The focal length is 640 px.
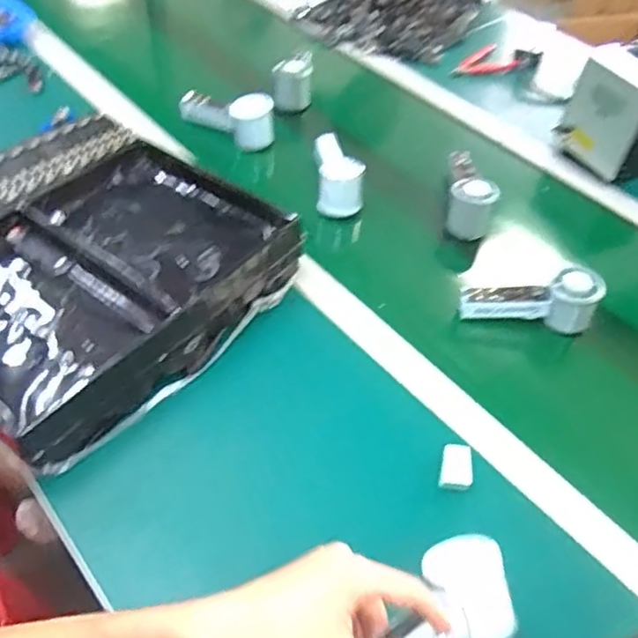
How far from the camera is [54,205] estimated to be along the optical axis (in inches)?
30.37

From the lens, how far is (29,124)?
1.037 meters

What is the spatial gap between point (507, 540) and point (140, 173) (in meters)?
0.609

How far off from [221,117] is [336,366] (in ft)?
1.540

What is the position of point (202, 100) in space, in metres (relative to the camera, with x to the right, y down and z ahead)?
(-0.178, -0.333, 0.973)

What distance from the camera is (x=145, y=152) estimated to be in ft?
2.727

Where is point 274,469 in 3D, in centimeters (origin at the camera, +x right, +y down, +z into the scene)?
(-4.4, 14.9, 63.2)

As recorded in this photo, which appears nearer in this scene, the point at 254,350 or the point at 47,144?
the point at 254,350

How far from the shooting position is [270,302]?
73.6cm

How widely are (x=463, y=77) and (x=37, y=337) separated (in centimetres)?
86.4

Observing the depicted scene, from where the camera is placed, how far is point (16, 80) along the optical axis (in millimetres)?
1028

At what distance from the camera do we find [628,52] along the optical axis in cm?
90.8

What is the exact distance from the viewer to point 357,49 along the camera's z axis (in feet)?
3.876

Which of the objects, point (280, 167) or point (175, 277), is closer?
point (175, 277)

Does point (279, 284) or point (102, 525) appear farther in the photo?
point (279, 284)

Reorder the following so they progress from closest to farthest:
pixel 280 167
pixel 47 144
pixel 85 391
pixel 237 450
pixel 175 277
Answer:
pixel 85 391, pixel 237 450, pixel 175 277, pixel 47 144, pixel 280 167

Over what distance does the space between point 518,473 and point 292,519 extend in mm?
230

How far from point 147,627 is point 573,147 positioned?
89.1cm

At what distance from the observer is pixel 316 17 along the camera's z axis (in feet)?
4.063

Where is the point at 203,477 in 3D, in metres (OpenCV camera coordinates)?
(-0.114, 0.155, 0.625)

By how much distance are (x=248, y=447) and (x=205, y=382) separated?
8.3cm

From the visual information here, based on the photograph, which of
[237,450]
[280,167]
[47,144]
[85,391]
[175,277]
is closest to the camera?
[85,391]

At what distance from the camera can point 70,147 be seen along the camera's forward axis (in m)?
0.827
